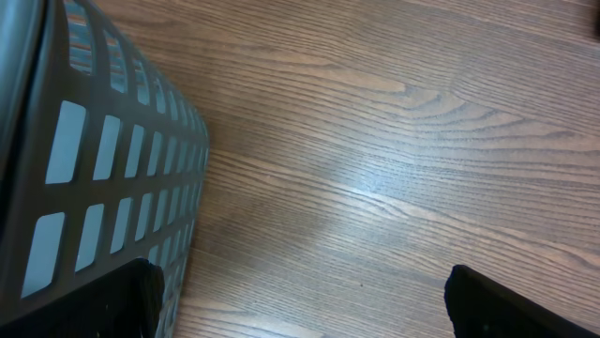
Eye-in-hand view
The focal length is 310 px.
Q: how far the spot at (295,49) from the spot at (223,219)
In inches, please. A rough figure will do. Digits only.
A: 8
Q: distance from camera to the spot at (223,219), in inches? A rough figure will do. Digits only.
A: 13
Q: Could you estimate how far the spot at (457,222) is from the camera, in inches? A rough figure will do. Digits only.
A: 13
Q: Which lies at a shorter distance from the camera: the spot at (55,299) or the spot at (579,144)?
A: spot at (55,299)
Q: Could you figure out which of the spot at (146,173) and the spot at (390,58) is farther away?
A: spot at (390,58)
Q: In this photo, does the spot at (295,49) lie less than 24 in from the point the shot was taken from? Answer yes or no.
A: yes
